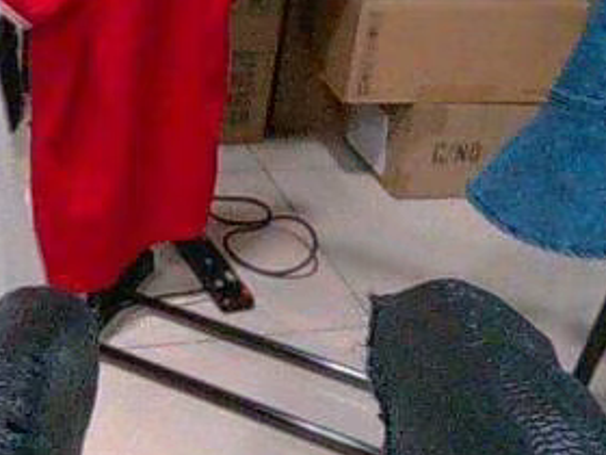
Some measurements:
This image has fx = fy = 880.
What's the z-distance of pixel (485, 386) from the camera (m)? 0.078
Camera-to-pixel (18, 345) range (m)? 0.075
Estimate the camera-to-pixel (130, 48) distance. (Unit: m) 1.012
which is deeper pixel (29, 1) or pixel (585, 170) pixel (29, 1)
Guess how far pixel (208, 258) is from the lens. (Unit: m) 1.349
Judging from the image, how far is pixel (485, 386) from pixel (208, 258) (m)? 1.282
